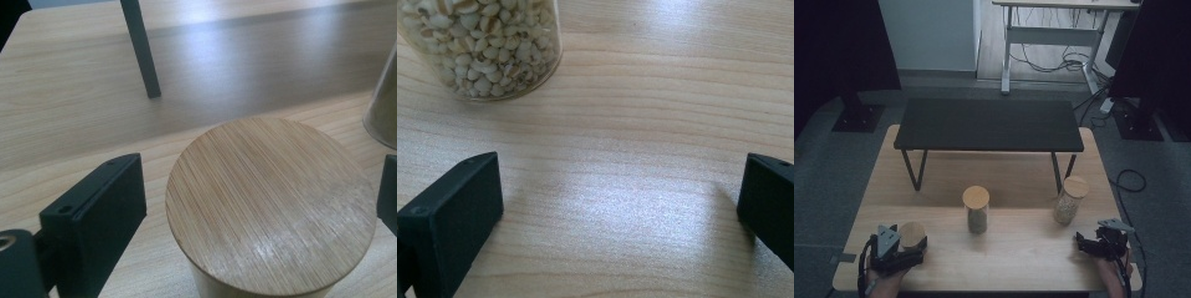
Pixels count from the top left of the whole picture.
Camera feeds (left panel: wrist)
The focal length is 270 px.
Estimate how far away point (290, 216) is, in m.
0.082
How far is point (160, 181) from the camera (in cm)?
19.6
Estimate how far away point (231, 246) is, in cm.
7.6
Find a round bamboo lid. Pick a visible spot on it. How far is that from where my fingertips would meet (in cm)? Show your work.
Where the fingertips would meet: at (261, 166), depth ≈ 11.4 cm
Round bamboo lid: at (270, 205), depth ≈ 8.5 cm
Forward = object depth − fingertip depth = 8.5 − 11.4 = -2.9 cm
Right of the fingertips ≈ 0.1 cm
Down from the fingertips ≈ 1.0 cm
Straight-line distance = √(forward² + right² + down²) = √((-2.9)² + 0.1² + 1.0²) = 3.1 cm
